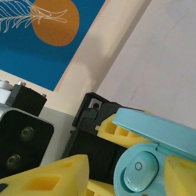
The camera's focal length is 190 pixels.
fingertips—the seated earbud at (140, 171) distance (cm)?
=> 1.1 centimeters
